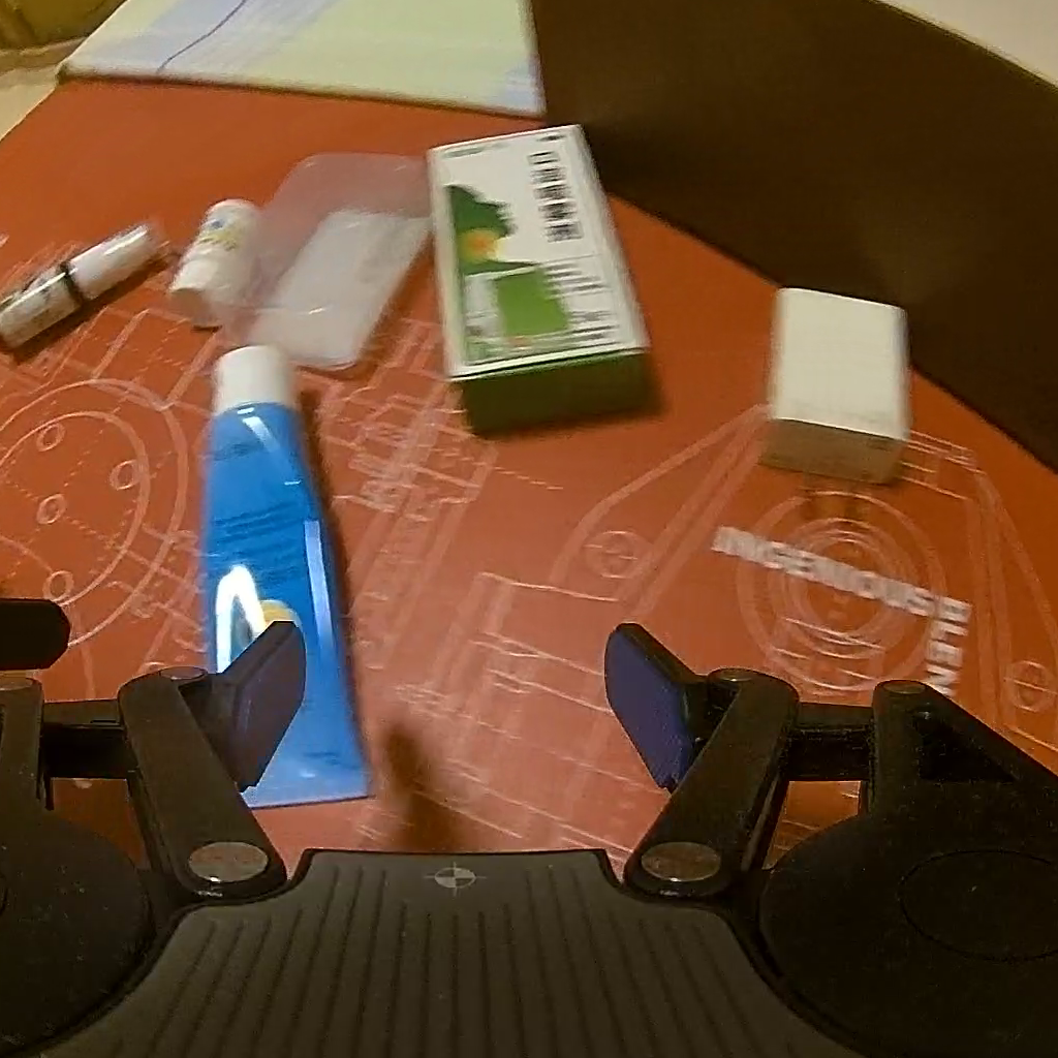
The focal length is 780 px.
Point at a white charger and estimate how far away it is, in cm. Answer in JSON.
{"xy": [837, 390], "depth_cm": 19.9}
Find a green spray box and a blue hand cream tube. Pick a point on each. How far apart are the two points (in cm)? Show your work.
Green spray box: pixel (545, 330), depth ≈ 22.1 cm
Blue hand cream tube: pixel (269, 558), depth ≈ 21.9 cm
Difference in the image plane ≈ 10.4 cm
Depth difference = 22.1 - 21.9 = 0.2 cm
Distance = √(difference in the image plane² + depth difference²) = √(10.4² + 0.2²) = 10.4 cm
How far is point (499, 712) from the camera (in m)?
0.20
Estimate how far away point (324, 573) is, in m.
0.21
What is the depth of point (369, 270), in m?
0.28
